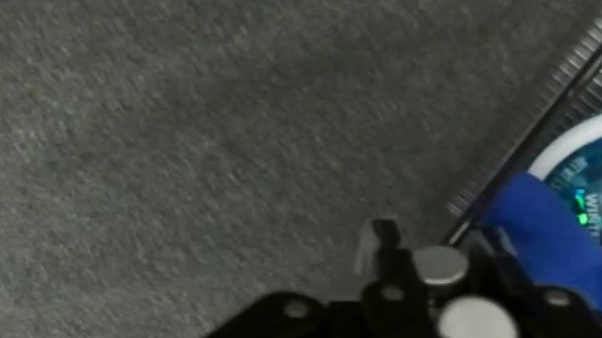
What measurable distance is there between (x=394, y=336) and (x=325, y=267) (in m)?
0.128

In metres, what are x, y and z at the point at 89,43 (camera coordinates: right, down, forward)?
(-0.068, -0.040, 0.219)

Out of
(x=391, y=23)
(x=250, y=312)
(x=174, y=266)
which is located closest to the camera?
(x=250, y=312)

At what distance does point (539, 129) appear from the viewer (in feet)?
0.710

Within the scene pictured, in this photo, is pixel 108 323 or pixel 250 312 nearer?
pixel 250 312

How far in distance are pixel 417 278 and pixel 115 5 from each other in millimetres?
137

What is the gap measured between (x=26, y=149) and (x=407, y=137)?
12.7cm

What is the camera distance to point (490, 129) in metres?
0.221

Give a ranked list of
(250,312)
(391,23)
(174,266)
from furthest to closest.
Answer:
1. (174,266)
2. (391,23)
3. (250,312)

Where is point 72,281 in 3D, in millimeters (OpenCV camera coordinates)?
(-80, 40, 237)

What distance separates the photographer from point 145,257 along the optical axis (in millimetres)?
234

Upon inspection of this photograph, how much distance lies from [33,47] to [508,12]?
152 millimetres

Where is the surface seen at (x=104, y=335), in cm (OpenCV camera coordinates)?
(-7.0, 6.0, 24.1)

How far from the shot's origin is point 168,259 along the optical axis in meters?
0.234

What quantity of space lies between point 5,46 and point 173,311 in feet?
0.343

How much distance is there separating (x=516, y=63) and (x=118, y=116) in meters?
0.131

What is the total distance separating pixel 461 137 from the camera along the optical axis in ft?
0.728

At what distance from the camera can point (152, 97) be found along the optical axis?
0.222 metres

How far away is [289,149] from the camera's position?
0.737ft

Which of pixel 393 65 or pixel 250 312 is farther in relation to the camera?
pixel 393 65

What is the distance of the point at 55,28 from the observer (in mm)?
218

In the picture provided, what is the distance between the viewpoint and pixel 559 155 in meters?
0.201

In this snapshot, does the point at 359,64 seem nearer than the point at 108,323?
Yes
